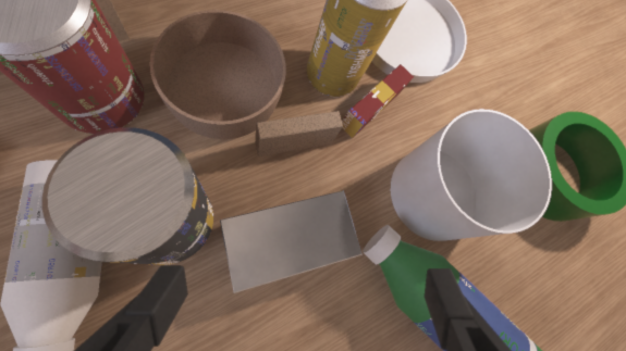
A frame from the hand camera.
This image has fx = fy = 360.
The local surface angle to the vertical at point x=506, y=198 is 1°.
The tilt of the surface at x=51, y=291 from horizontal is 21°.
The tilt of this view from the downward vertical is 17°.
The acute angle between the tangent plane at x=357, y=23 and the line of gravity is 0°.
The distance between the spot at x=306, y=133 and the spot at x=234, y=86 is 9.1 cm.
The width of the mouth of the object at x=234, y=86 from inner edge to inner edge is 9.9 cm.
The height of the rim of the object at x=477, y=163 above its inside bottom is 9.0 cm.
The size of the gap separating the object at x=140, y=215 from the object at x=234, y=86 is 3.9 cm.
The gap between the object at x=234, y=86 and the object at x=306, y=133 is 0.6 cm.
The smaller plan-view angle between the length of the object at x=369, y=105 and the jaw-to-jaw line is 47°.
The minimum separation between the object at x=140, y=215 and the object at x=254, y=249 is 0.7 cm.
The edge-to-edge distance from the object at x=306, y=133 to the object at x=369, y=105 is 1.3 cm.
